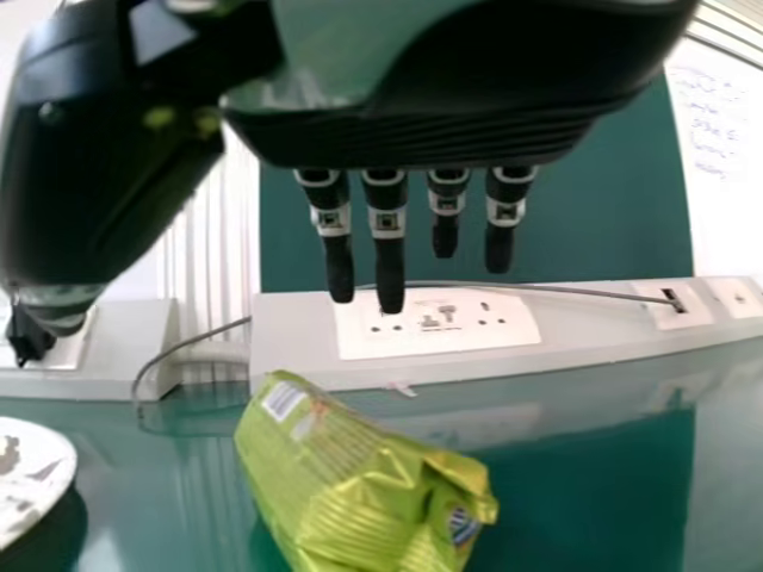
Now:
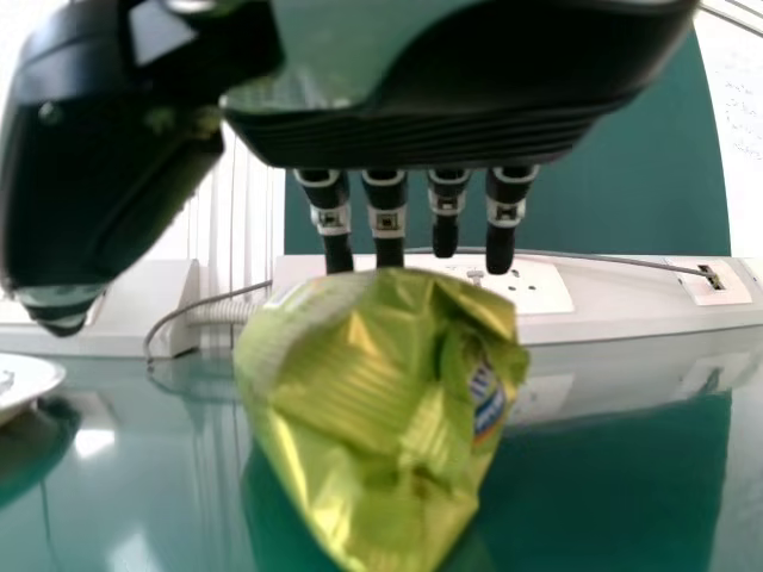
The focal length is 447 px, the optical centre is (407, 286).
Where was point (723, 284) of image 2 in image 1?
[685, 307]
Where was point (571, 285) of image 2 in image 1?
[538, 316]
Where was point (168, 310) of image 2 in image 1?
[152, 353]
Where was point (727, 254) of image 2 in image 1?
[691, 274]
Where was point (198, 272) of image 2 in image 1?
[177, 311]
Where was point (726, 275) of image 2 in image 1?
[689, 298]
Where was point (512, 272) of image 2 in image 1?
[482, 306]
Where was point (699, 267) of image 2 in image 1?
[663, 292]
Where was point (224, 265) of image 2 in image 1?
[202, 302]
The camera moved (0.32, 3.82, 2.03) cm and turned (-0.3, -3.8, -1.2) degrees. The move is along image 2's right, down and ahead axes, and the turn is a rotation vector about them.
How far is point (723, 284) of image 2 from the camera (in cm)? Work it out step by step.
In image 1: (685, 307)
Lens distortion: too large to triangulate
Depth by eye ≈ 52.2 cm
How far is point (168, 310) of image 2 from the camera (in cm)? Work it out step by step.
In image 1: (152, 353)
Lens distortion: too large to triangulate
Depth by eye ≈ 42.3 cm
